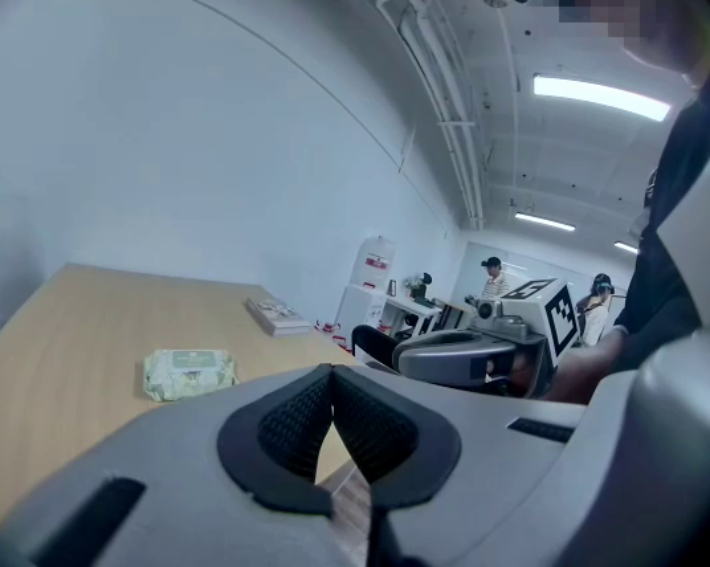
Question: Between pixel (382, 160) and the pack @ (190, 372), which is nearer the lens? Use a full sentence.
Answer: Of the two, the pack @ (190, 372) and pixel (382, 160), the one nearest the camera is the pack @ (190, 372).

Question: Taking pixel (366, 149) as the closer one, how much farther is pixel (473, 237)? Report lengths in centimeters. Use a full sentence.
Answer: From the viewpoint, pixel (473, 237) is farther than pixel (366, 149) by approximately 324 centimetres.

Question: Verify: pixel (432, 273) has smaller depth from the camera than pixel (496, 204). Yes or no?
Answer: yes

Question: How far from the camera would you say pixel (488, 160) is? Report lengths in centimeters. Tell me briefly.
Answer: Pixel (488, 160) lies at roughly 306 centimetres from the camera.

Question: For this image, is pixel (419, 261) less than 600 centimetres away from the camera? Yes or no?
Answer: yes

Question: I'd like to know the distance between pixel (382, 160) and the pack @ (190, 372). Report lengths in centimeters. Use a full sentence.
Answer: The direct distance between pixel (382, 160) and the pack @ (190, 372) works out to 201 centimetres.

